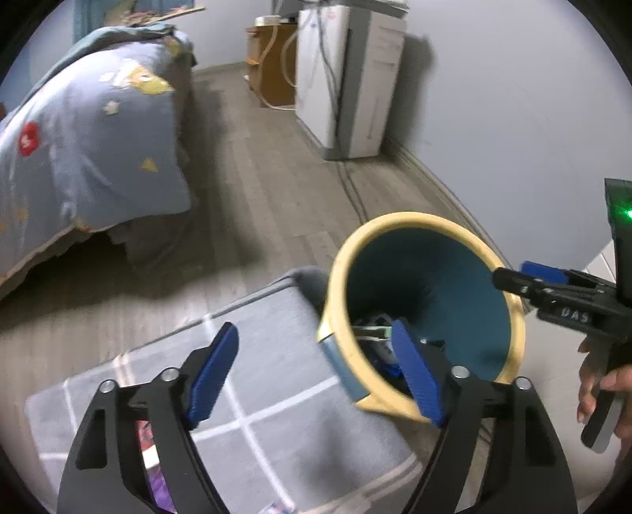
The surface at column 168, row 189 and the surface at column 173, row 164 sit about 2.1 inches from each other.
From where the picture was taken, the surface at column 412, row 244 is about 12.9 inches away.
The depth at the surface at column 294, row 156 is 32.9 inches.
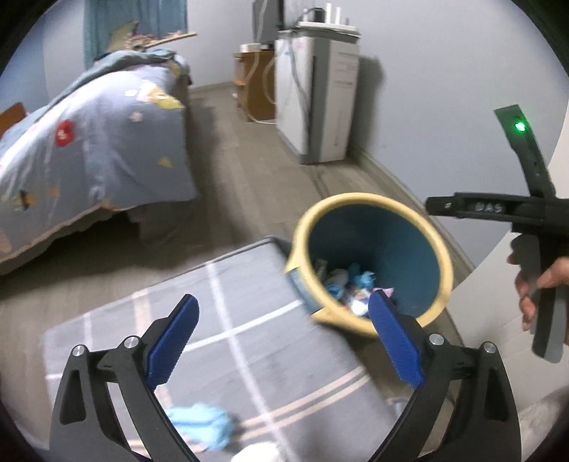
The surface at column 366, row 177 and the surface at column 212, row 370 sit about 36.0 inches from each other.
From where the picture was taken, the surface at column 354, row 264 is about 19.7 inches away.
The depth at the surface at column 283, row 194 is 31.5 inches.
